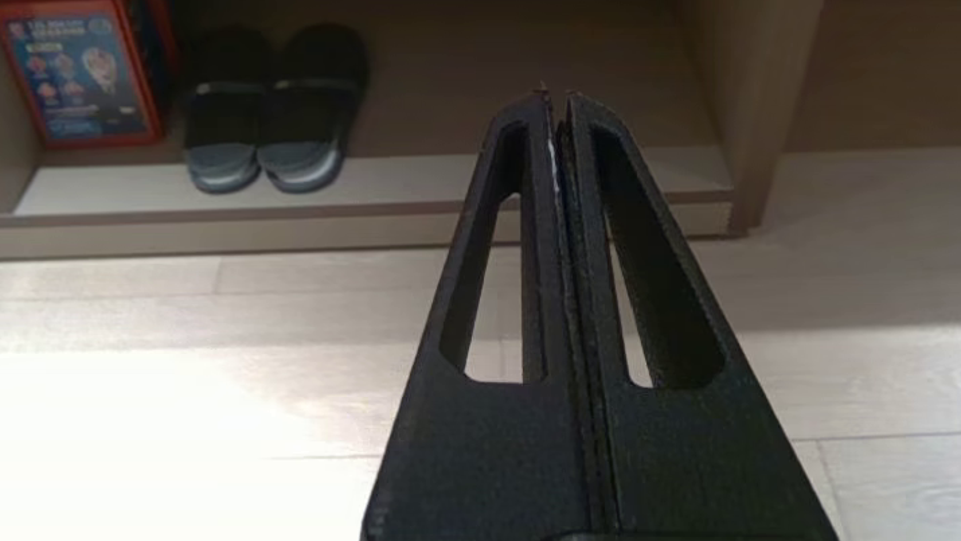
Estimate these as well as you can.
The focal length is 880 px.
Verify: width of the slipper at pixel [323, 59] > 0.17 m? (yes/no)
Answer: No
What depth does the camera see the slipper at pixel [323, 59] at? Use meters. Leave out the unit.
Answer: 1.063
